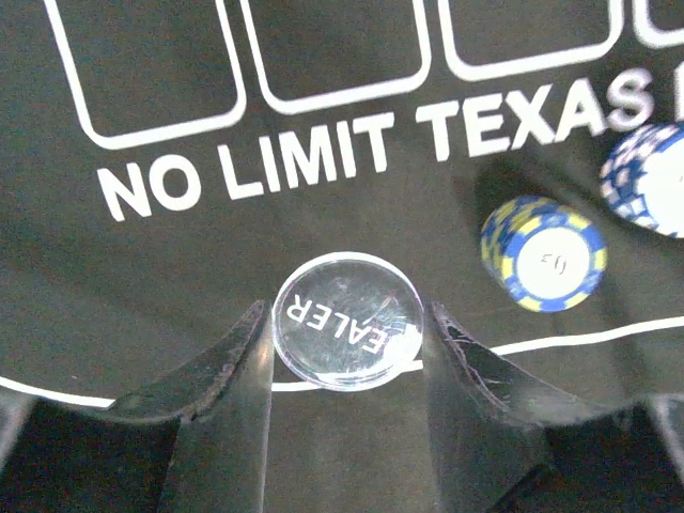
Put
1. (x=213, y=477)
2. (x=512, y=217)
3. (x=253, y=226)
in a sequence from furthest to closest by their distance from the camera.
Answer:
1. (x=253, y=226)
2. (x=512, y=217)
3. (x=213, y=477)

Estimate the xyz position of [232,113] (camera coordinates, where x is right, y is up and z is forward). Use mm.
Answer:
(-46, 61, 197)

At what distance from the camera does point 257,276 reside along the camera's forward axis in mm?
213

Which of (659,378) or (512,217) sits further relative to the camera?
(659,378)

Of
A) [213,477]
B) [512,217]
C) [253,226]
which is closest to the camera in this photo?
[213,477]

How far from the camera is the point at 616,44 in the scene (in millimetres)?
183

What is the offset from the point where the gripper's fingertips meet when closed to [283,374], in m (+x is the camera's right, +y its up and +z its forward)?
(-0.032, -0.039, 0.074)

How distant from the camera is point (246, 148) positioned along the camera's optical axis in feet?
0.657

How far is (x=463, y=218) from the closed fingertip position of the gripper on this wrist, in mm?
81

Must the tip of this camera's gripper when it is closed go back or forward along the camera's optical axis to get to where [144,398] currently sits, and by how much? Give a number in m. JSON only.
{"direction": "back", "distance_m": 0.073}

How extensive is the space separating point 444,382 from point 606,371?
0.511ft

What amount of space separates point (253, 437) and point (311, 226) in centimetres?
12.2

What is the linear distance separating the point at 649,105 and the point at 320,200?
0.478 feet

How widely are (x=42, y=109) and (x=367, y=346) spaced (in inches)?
6.80

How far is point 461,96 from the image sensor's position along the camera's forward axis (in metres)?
0.191

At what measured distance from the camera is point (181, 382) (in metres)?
0.085

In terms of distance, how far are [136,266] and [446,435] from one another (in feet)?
0.546

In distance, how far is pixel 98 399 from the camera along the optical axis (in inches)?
9.13

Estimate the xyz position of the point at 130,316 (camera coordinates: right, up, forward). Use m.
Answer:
(-0.100, -0.029, 0.221)

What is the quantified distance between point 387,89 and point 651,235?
0.135m

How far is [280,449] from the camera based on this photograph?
234 mm

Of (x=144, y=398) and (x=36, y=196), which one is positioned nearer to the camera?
(x=144, y=398)

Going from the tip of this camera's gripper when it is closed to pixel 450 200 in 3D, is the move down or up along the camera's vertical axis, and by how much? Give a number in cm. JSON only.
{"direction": "up", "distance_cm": 4.3}

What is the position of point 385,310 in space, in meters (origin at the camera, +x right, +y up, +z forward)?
(0.014, -0.017, 0.145)

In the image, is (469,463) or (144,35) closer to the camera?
(469,463)

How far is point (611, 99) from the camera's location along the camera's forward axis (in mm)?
188

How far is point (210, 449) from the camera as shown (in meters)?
0.069
